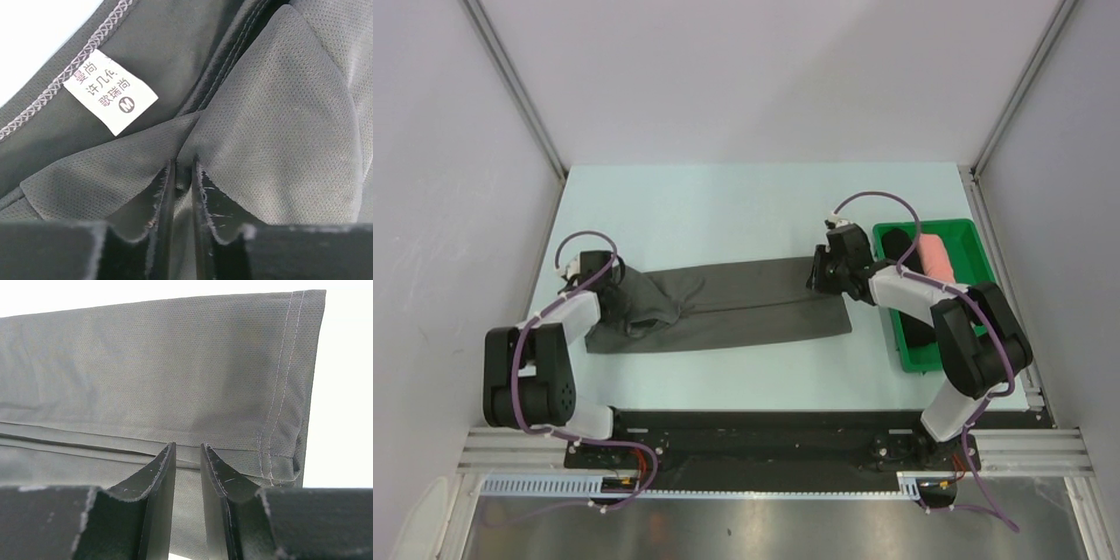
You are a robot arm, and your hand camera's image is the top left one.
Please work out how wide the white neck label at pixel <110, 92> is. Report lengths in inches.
About 1.2 in.

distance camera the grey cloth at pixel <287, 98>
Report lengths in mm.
Estimated at 139 mm.

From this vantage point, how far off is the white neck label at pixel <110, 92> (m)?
It's roughly 0.129 m from the lens.

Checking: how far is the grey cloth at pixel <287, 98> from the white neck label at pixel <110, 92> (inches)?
Looks like 3.0 in.

